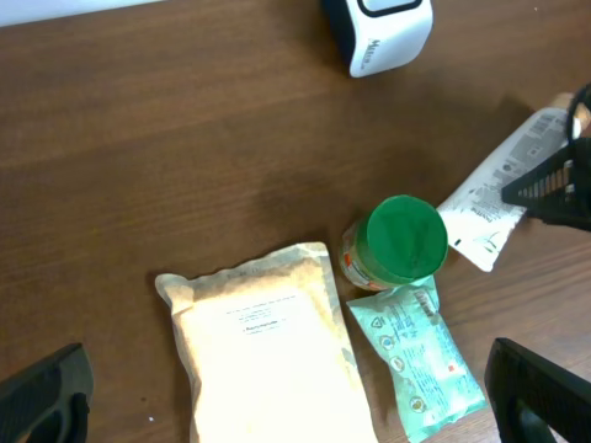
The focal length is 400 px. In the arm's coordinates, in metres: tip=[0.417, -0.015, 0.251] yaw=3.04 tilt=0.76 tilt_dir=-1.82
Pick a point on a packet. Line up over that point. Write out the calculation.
Packet: at (261, 334)
Spot straight below the gripper: (250, 349)
Gap right in the image ≈ 0.009 m
Gap up in the image ≈ 0.012 m
Image right, in the arm's axes = (cos(yaw), sin(yaw)) = (cos(3.04), sin(3.04)) = (-0.995, 0.101)
Image up, in the arm's axes = (-sin(yaw), cos(yaw)) = (-0.101, -0.995)
Move = gap right × image right + gap up × image up = 0.009 × (-0.995, 0.101) + 0.012 × (-0.101, -0.995) = (-0.010, -0.011) m
Goal = tip + move = (0.417, -0.015) + (-0.010, -0.011) = (0.407, -0.026) m
Length of the move = √((-0.010)² + (-0.011)²) = 0.015 m
Lined up already (within 0.02 m)? 0.015 < 0.02, so yes
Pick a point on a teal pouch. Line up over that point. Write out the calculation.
Teal pouch: at (440, 394)
Spot straight below the gripper: (250, 349)
Gap right in the image ≈ 0.154 m
Gap up in the image ≈ -0.035 m
Image right, in the arm's axes = (cos(yaw), sin(yaw)) = (cos(3.04), sin(3.04)) = (-0.995, 0.101)
Image up, in the arm's axes = (-sin(yaw), cos(yaw)) = (-0.101, -0.995)
Move = gap right × image right + gap up × image up = 0.154 × (-0.995, 0.101) + (-0.035) × (-0.101, -0.995) = (-0.150, 0.050) m
Goal = tip + move = (0.417, -0.015) + (-0.150, 0.050) = (0.267, 0.035) m
Length of the move = √((-0.150)² + 0.050²) = 0.158 m
Lined up already (within 0.02 m)? 0.158 ≥ 0.02, so no
